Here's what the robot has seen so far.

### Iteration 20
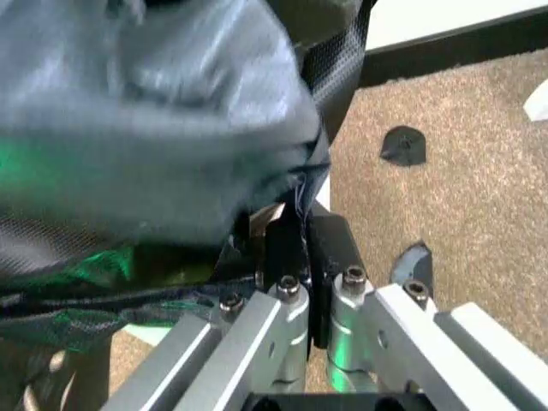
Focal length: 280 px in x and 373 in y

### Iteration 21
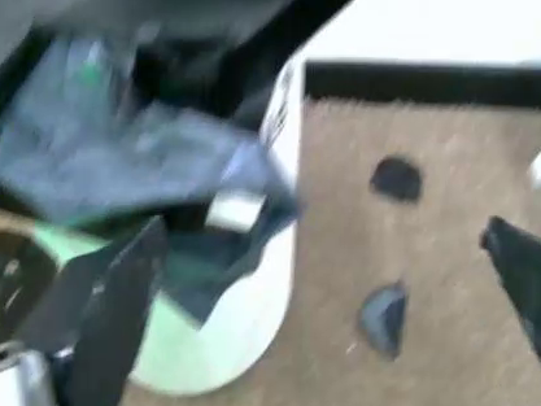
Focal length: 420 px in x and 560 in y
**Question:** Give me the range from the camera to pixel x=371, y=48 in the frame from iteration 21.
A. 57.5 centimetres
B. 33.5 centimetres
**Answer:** A

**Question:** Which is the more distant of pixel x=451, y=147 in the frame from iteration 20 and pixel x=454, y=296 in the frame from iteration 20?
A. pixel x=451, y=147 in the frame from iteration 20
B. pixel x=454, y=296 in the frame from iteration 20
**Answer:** A

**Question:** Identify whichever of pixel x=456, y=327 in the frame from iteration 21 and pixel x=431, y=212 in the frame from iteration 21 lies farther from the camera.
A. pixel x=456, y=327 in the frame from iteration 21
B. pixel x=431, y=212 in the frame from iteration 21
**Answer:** B

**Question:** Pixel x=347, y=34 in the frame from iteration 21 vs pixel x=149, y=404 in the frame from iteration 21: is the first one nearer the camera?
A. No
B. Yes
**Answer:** A

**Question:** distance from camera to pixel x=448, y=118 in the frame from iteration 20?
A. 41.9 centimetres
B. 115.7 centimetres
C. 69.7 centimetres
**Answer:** A

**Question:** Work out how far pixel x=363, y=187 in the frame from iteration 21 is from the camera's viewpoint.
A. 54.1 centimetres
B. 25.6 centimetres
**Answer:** A

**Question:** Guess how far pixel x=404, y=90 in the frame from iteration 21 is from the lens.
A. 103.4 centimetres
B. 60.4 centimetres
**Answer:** B

